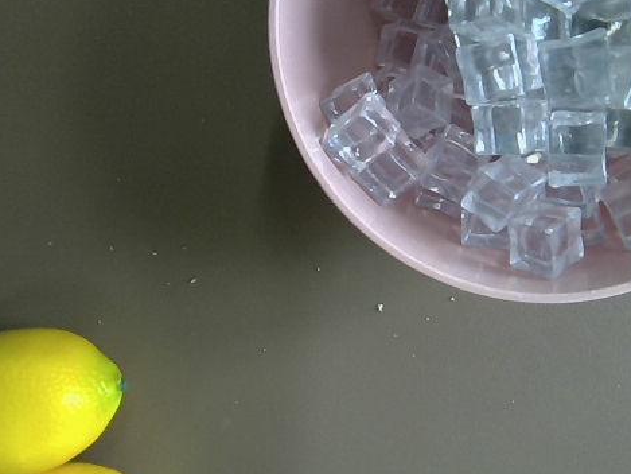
Quick one: the spot at pixel (x=415, y=445) nearer the lens than the spot at pixel (x=549, y=80)? Answer yes or no.
Answer:
no
Distance from camera: which is greater, the spot at pixel (x=490, y=62) or the spot at pixel (x=20, y=248)?
Answer:
The spot at pixel (x=20, y=248) is more distant.
How far off is the spot at pixel (x=563, y=263) from whoever took this picture? Use m.
Answer:
The camera is 0.233m from the spot at pixel (x=563, y=263).
what is distance of the spot at pixel (x=269, y=171) to the camera
Use m.
Answer:
Depth: 0.318m.
What's the camera depth reading for the spot at pixel (x=447, y=422)? Use m.
Answer:
Estimated at 0.319m.
